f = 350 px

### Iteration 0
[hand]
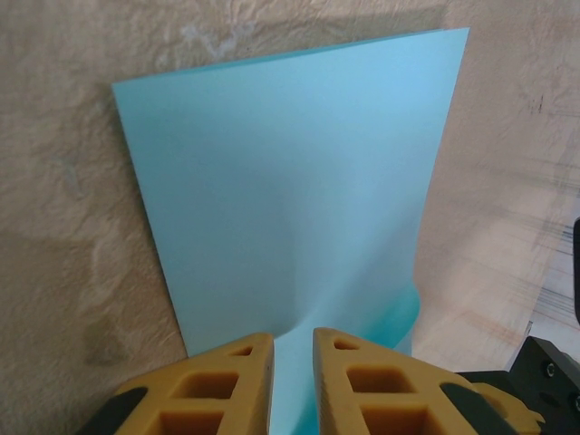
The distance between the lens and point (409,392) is 6.1 centimetres.
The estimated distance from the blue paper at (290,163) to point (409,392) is 4.9 centimetres.

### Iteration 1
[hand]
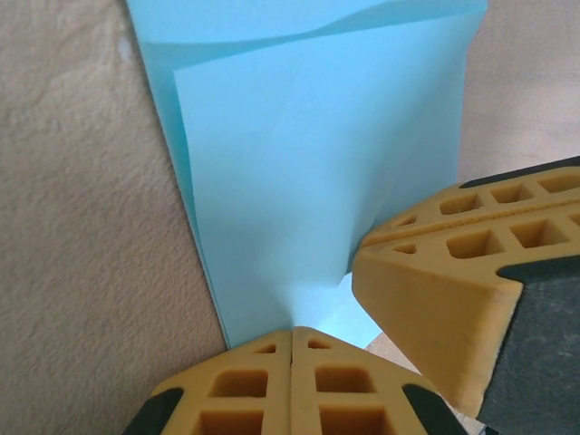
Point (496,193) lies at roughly 9.4 centimetres from the camera.
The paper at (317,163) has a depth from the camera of 8.1 centimetres.

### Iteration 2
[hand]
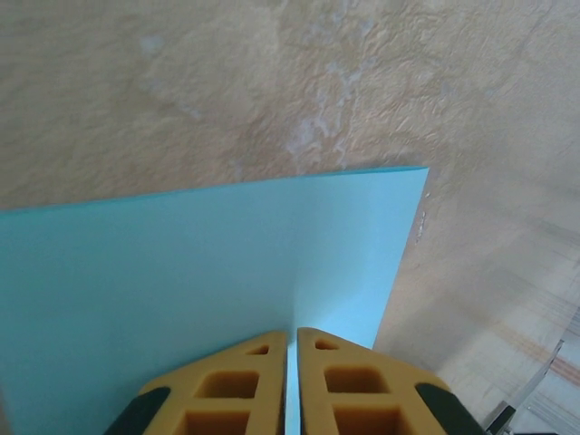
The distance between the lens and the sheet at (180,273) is 6.5 centimetres.
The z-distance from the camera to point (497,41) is 10.1 centimetres.
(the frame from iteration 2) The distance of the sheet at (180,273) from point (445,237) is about 10.5 centimetres.

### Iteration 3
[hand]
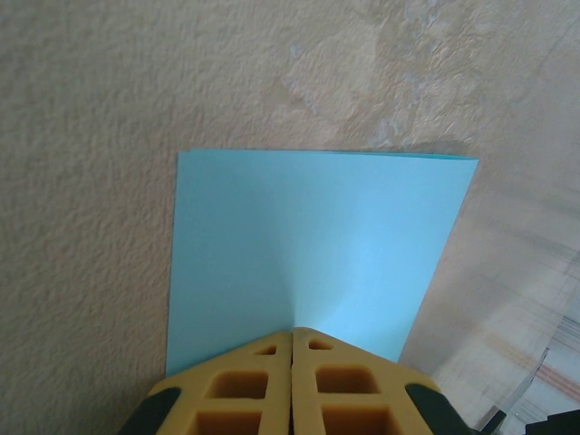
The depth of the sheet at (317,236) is 8.3 centimetres.
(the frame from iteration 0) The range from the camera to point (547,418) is 11.0 centimetres.
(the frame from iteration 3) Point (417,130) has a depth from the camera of 9.4 centimetres.
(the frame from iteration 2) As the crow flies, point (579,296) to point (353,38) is 59.6 centimetres.
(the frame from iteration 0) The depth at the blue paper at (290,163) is 7.7 centimetres.
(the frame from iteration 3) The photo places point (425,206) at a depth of 10.9 centimetres.
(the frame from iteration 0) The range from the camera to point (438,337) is 21.2 centimetres.
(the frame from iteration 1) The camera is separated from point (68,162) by 5.1 centimetres.
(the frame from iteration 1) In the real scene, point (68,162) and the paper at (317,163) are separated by 4.9 centimetres, point to point.
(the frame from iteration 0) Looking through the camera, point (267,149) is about 7.1 centimetres away.
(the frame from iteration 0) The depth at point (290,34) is 6.8 centimetres.
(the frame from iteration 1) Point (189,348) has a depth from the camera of 7.4 centimetres.
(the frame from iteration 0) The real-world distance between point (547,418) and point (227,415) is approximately 11.2 centimetres.
